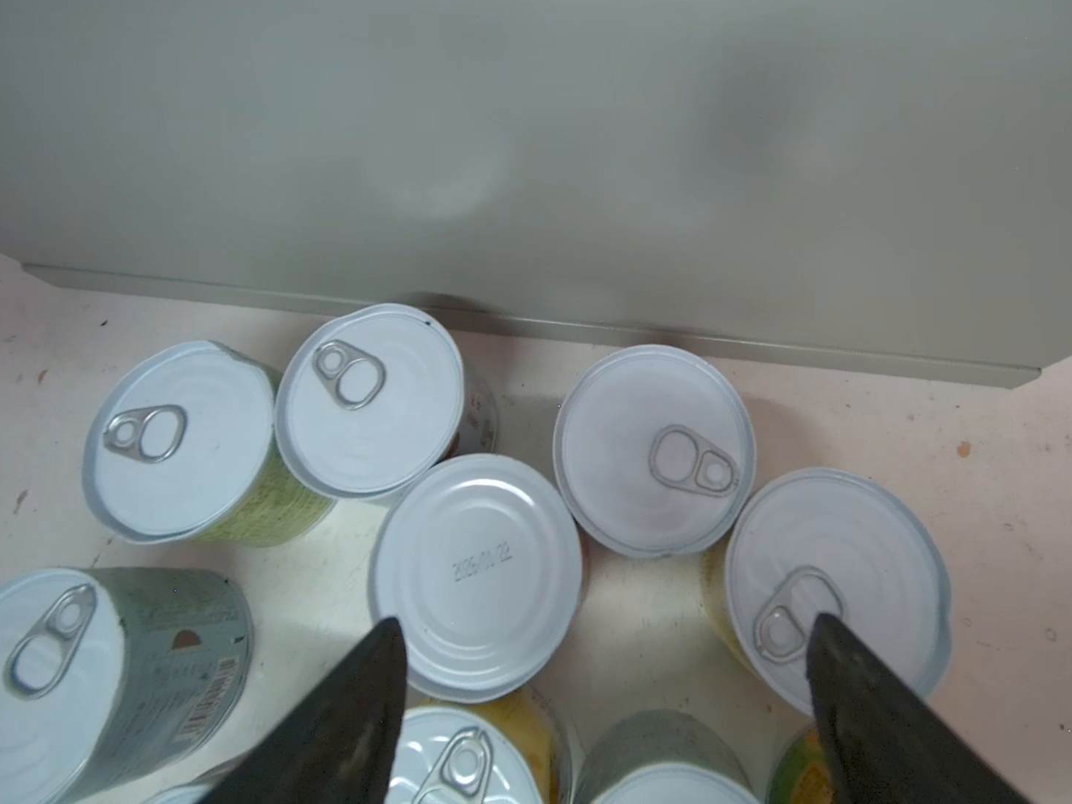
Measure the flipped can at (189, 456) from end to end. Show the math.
Real span ≈ 7.9 cm
Edge pixels: (147, 359), (226, 540)
Span in pixels = √((226 − 147)² + (540 − 359)²) = 197 px
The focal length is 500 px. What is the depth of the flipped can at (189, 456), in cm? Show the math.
Depth = focal length × real span / span in pixels = 500 × 7.9 / 197 = 20.1 cm
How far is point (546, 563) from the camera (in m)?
0.174
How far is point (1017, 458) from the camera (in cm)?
23.7
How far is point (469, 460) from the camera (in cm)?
18.5
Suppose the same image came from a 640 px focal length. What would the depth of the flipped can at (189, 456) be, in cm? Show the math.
Depth = focal length × real span / span in pixels = 640 × 7.9 / 197 = 25.7 cm
